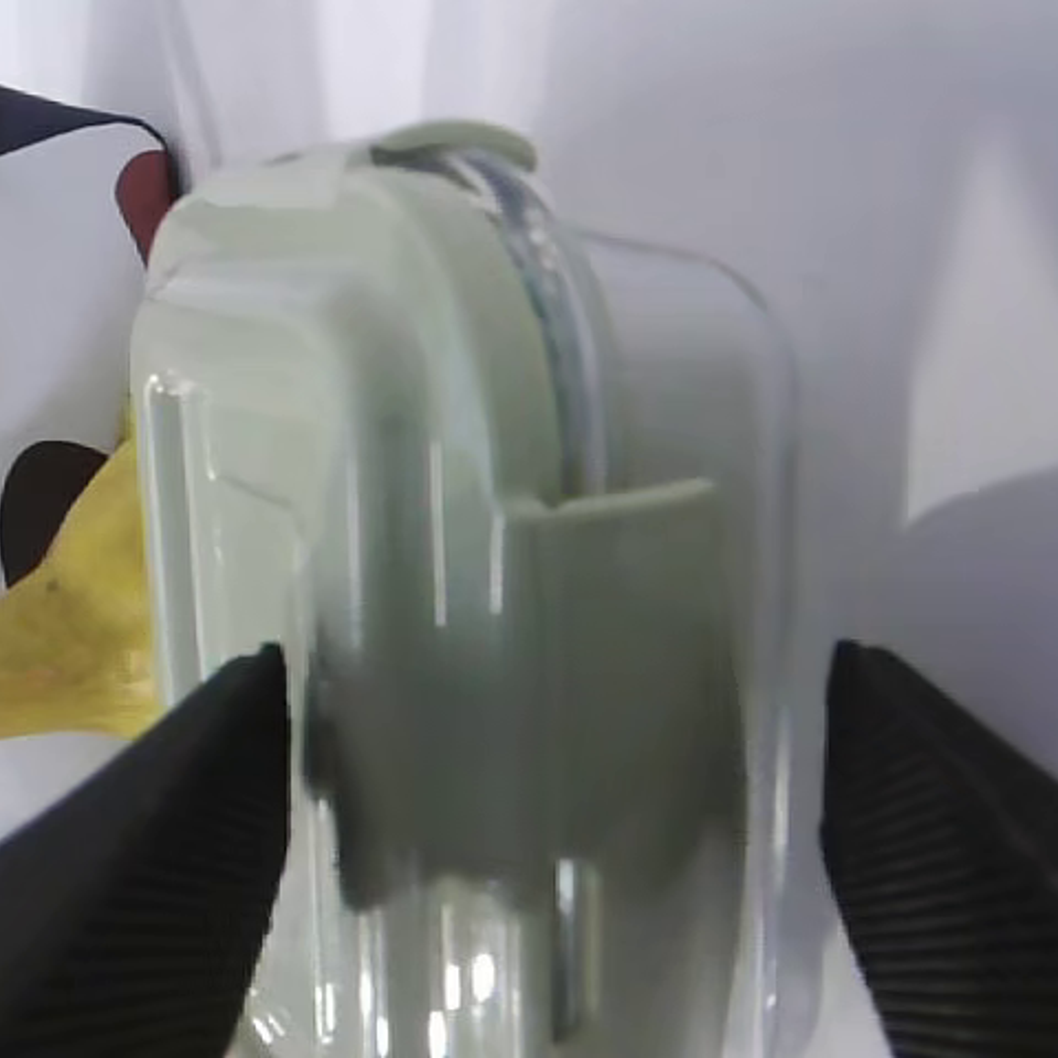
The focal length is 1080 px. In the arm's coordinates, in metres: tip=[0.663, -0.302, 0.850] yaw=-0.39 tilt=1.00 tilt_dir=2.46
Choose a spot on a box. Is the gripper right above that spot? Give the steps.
Box: at (510, 664)
Spot straight below the gripper: (549, 716)
Error right in the image ≈ 0.016 m, ignoring height (the point only appears left of the landing spot because of the viewpoint)
Error up in the image ≈ 0.013 m
Image right, in the arm's axes = (cos(yaw), sin(yaw)) = (cos(-0.39), sin(-0.39)) = (0.925, -0.380)
Image up, in the arm's axes = (-sin(yaw), cos(yaw)) = (0.380, 0.925)
Move = error right × image right + error up × image up = 0.016 × (0.925, -0.380) + 0.013 × (0.380, 0.925) = (0.020, 0.006) m
New position = tip + move = (0.663, -0.302) + (0.020, 0.006) = (0.683, -0.296) m
Length of the move = √(0.020² + 0.006²) = 0.021 m
Lined up (within 0.02 m)? 0.021 ≥ 0.02, so no
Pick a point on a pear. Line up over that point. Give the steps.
Pear: at (47, 631)
Spot straight below the gripper: (549, 716)
Error right in the image ≈ -0.134 m
Error up in the image ≈ -0.021 m, ignoring height (the point only appears above the landing spot because of the viewpoint)
Image right, in the arm's axes = (cos(yaw), sin(yaw)) = (cos(-0.39), sin(-0.39)) = (0.925, -0.380)
Image up, in the arm's axes = (-sin(yaw), cos(yaw)) = (0.380, 0.925)
Move = error right × image right + error up × image up = -0.134 × (0.925, -0.380) + (-0.021) × (0.380, 0.925) = (-0.132, 0.031) m
New position = tip + move = (0.663, -0.302) + (-0.132, 0.031) = (0.531, -0.271) m
Length of the move = √((-0.132)² + 0.031²) = 0.136 m
Already lined up (within 0.02 m)? 0.136 ≥ 0.02, so no
